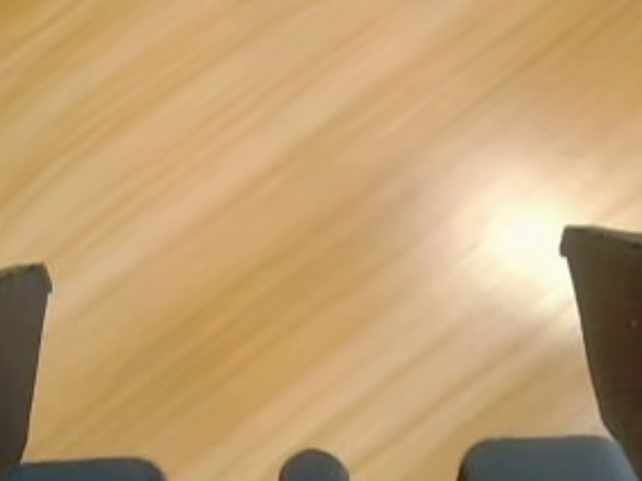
The camera sees the point at [595, 32] at a depth of 28.4 centimeters.
The camera sees the point at [620, 48] at a depth of 28.4 centimeters.
The camera sees the point at [325, 257] at a depth of 26.5 centimeters.
The camera sees the point at [100, 218] at a depth of 25.9 centimeters.
The camera sees the point at [373, 321] at a depth of 26.4 centimeters.
